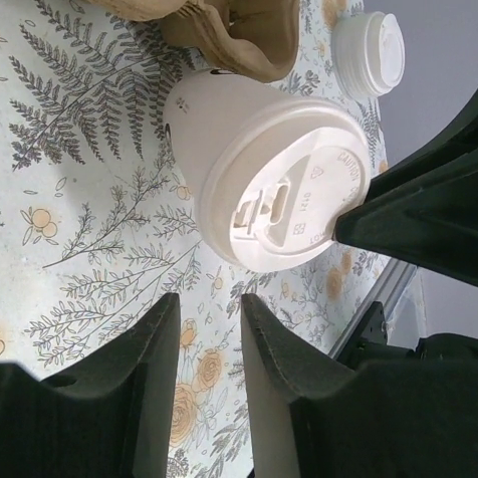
the white lid @ [294, 181] how wide
Report lengths in inches. Digits only.
3.2
What is the depth value of the cup @ [270, 147], in inches? Digits only.
6.9
Next, the distance between the cup @ [270, 147] and the white lid @ [294, 181]. Report lengths in inches. Digits only.
0.9
